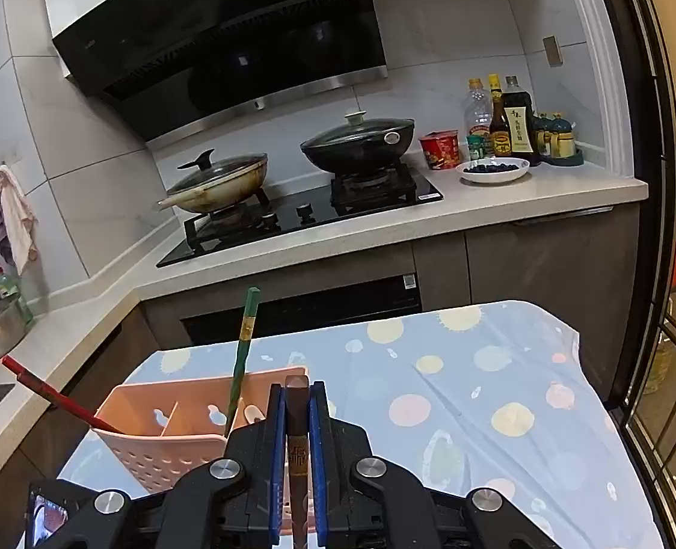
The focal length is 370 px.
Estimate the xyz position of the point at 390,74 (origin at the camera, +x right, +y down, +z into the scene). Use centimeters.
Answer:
(19.1, -68.6, 114.1)

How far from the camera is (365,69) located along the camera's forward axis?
3.546 ft

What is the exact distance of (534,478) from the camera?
26.4cm

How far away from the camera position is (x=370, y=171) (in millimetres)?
978

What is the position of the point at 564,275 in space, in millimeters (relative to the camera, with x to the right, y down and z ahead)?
(555, -9, 791)

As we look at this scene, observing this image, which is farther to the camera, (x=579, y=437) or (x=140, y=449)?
(x=579, y=437)

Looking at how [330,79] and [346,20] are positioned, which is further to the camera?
[330,79]

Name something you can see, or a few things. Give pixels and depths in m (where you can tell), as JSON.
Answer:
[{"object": "dark brown chopstick", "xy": [296, 477]}, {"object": "basket", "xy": [175, 429]}, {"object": "green chopstick", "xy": [243, 348], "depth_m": 0.260}, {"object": "kitchen counter", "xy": [477, 200], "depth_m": 0.779}, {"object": "red chopstick", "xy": [55, 396], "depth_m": 0.216}]

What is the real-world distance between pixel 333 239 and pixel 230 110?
714 mm

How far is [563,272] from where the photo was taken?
788 mm

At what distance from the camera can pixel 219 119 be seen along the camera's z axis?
1.180 m

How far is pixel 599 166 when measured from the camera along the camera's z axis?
84.2 cm

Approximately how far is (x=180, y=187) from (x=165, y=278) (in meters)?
0.289

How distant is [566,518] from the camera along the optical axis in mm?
217

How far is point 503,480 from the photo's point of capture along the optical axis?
274mm

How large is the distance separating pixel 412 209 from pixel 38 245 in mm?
1013

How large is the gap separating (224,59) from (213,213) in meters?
0.506

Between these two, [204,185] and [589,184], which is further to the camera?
[204,185]
